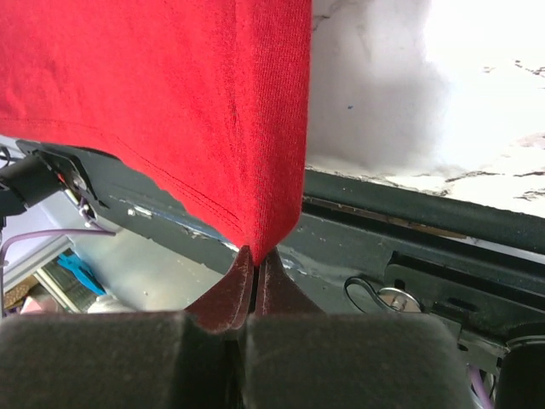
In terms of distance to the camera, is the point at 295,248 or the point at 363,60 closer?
the point at 363,60

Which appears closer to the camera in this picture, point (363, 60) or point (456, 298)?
point (363, 60)

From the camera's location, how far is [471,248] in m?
0.174

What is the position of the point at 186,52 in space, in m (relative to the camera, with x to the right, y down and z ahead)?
(-0.049, -0.085, 0.183)

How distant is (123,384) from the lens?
0.096 feet

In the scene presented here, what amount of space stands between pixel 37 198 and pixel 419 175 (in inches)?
20.21

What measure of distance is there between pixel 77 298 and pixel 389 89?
2827 mm

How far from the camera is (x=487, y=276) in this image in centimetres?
17.2

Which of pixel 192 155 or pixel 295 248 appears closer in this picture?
pixel 192 155

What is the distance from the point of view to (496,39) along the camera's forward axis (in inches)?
4.41

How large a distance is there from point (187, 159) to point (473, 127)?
0.169 m

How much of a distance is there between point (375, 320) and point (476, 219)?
15.6 centimetres

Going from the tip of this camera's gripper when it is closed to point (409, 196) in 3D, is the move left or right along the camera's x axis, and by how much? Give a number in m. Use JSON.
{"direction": "right", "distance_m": 0.077}

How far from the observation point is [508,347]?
0.169 m

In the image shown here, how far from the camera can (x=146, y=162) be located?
26.7cm

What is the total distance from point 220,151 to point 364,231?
0.332 feet

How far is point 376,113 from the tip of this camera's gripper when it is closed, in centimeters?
8.2

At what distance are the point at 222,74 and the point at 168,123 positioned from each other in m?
0.073

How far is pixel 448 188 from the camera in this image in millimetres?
154

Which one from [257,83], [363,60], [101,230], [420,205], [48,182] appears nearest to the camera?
[257,83]

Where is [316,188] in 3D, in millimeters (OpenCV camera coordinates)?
(26, -11, 210)

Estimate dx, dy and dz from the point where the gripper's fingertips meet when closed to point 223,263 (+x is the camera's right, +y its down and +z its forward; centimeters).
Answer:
(-4.7, 4.0, 19.8)

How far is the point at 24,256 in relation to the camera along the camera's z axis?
0.736 m

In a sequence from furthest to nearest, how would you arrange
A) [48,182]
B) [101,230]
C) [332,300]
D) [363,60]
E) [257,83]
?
[101,230], [48,182], [332,300], [363,60], [257,83]

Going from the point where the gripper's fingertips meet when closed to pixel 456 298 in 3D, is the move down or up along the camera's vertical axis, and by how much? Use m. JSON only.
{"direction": "down", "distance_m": 0.033}

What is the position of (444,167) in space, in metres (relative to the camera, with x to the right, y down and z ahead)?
(0.077, -0.018, 0.150)

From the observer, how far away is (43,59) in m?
0.297
